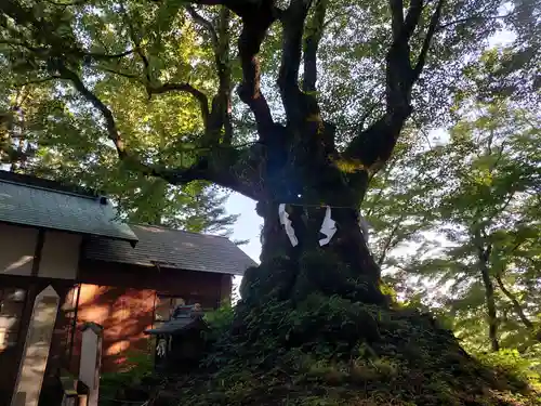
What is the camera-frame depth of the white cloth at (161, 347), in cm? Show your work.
Edges: (161, 338), (160, 357)
Physical size parallel to the image plane ≈ 30.6 cm
Size in pixels = √((161 − 160)² + (357 − 338)²) = 19 px
Focal length ≈ 410 px
Depth = focal length × physical size / size in pixels = 410 × 30.6 / 19 = 660.3 cm
